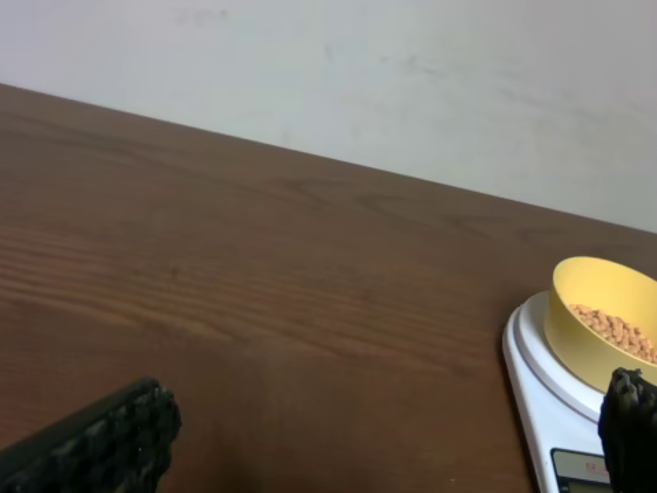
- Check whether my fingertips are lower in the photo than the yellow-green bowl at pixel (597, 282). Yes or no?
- Yes.
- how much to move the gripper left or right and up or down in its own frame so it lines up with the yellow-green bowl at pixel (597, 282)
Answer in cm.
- 17.1 centimetres right and 11.8 centimetres down.
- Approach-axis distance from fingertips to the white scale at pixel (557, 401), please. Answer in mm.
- 155 millimetres.
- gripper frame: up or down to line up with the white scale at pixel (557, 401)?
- Down.
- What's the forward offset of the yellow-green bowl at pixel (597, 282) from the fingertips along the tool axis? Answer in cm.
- 24.9 centimetres.
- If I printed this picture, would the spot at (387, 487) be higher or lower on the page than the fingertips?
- Lower.
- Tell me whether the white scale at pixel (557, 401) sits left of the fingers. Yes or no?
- No.
